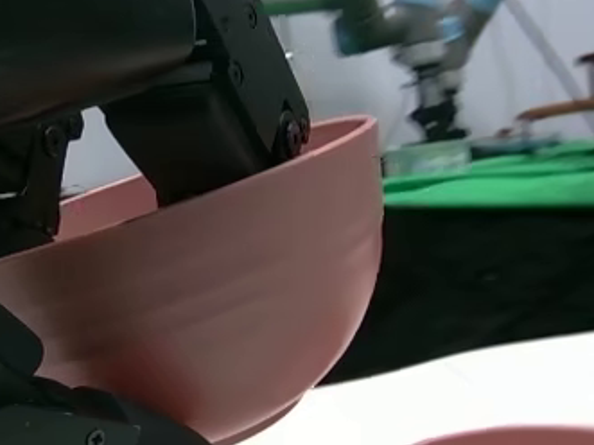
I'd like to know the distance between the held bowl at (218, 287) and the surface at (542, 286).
They're about 84.2 centimeters apart.
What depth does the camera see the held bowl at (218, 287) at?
It's 12.8 centimeters away.
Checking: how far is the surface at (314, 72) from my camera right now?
The surface at (314, 72) sits about 199.6 centimeters away.
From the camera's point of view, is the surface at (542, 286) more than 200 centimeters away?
no
